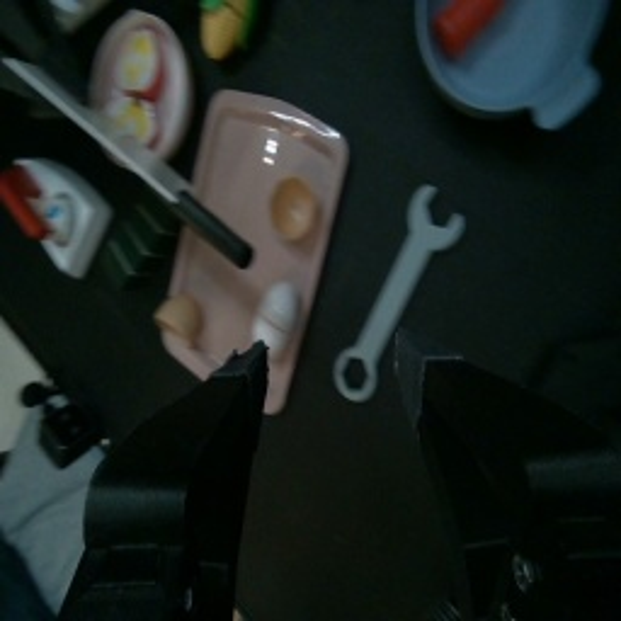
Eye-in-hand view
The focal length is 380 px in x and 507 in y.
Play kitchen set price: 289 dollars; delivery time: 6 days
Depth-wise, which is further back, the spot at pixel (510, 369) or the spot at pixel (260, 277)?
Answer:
The spot at pixel (260, 277).
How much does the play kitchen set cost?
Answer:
The play kitchen set costs 289 dollars.
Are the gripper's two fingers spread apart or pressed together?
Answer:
The two fingers are spread apart, with a gap between them.
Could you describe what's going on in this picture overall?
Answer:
Two dark gripper fingers reach over a dim, dark surface scattered with what look like toy kitchen items. There is a pink tray with egg-like pieces on it, a knife with a dark handle, a pale wrench and a grey-blue pan-like container. More small colourful pieces sit toward the upper left.
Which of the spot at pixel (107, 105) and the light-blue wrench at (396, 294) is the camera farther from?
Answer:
The spot at pixel (107, 105).
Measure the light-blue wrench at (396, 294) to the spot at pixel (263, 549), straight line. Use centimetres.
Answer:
About 24.1 cm.
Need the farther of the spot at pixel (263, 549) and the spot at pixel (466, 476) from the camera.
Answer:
The spot at pixel (263, 549).
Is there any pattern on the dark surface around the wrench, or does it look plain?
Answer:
It looks plain and dark, with no visible pattern.
